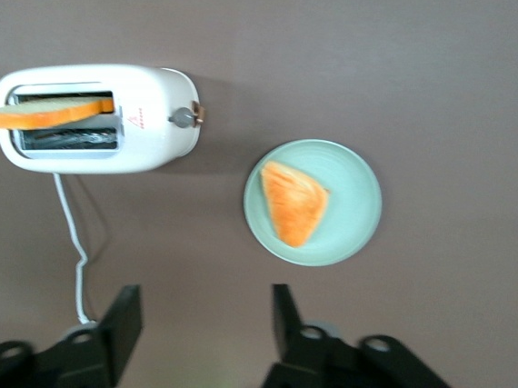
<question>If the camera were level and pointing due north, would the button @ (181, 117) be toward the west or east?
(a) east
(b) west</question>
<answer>(b) west</answer>
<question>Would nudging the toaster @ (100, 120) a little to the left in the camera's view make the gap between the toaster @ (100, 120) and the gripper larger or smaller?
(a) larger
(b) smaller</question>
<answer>(a) larger</answer>
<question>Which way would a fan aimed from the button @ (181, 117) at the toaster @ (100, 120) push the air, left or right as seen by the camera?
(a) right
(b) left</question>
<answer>(b) left</answer>
